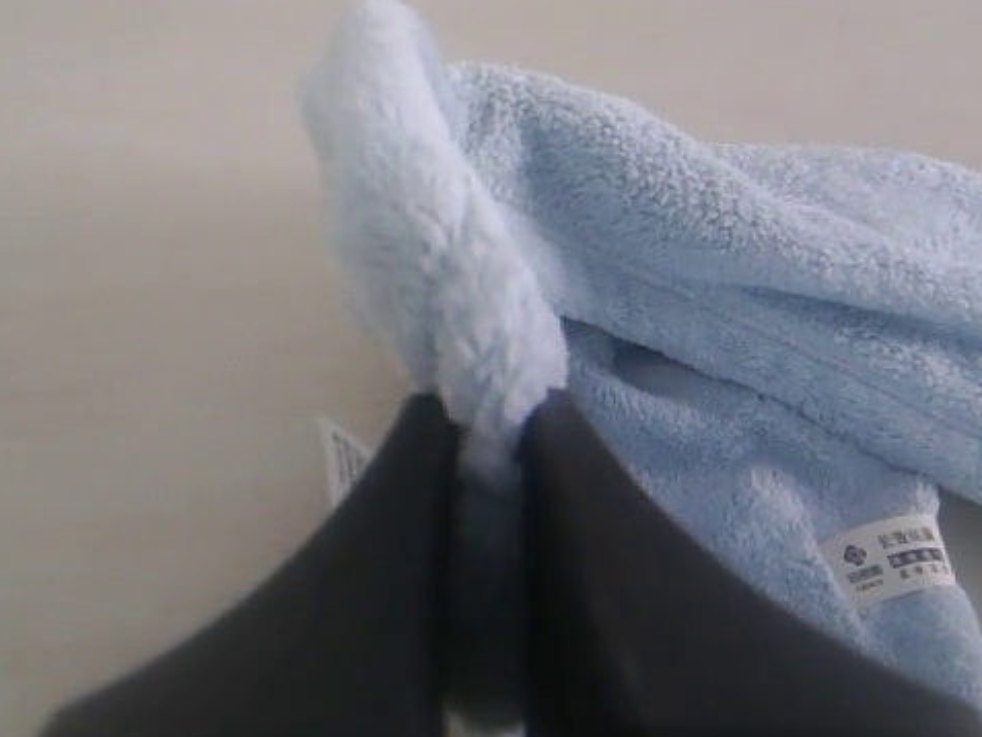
Along whichever side is longest, how long is the white label near (884, 560) (cm)? A rough figure will do. Reply in plain English.
Best guess, 3 centimetres.
Let's figure out how wide the white label near (884, 560) is. Give it in cm. A rough figure will do. Reply in plain English.
It measures about 2 centimetres.
Give me the direct distance from the towel near (810, 338) to the white label near (884, 560). Give it in cm. A rough figure will do. Reply in plain English.
Approximately 6 centimetres.
